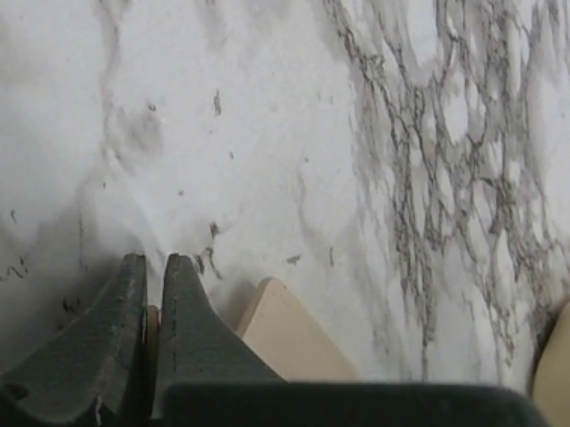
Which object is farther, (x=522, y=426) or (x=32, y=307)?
(x=32, y=307)

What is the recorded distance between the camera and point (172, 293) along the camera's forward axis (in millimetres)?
114

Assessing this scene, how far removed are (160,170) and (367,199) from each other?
0.309 feet

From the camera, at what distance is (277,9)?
18.6cm

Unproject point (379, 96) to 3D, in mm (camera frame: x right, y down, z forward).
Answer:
(32, -41, 232)

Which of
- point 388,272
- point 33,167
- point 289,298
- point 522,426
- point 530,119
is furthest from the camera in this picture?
point 530,119

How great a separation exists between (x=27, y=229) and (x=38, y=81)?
0.031 metres

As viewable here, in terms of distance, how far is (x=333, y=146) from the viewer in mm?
212

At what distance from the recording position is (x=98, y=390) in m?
0.073

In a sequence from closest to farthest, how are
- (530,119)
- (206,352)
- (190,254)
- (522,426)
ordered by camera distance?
1. (522,426)
2. (206,352)
3. (190,254)
4. (530,119)

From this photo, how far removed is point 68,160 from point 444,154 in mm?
176

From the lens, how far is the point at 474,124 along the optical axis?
293mm

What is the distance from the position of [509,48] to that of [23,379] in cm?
29.3

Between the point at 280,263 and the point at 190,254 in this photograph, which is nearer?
the point at 190,254

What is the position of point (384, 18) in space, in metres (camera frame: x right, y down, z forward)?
(0.034, -0.068, 0.231)

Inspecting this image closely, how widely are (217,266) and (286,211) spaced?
3.2 centimetres

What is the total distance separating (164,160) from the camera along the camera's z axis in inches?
6.18

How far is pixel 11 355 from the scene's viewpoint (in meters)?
0.128

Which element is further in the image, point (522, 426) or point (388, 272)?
point (388, 272)

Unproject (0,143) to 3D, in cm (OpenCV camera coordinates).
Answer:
(-5.7, -1.4, 12.2)

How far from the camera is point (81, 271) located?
0.140 meters

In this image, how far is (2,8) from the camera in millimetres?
121

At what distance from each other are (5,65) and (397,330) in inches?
6.97
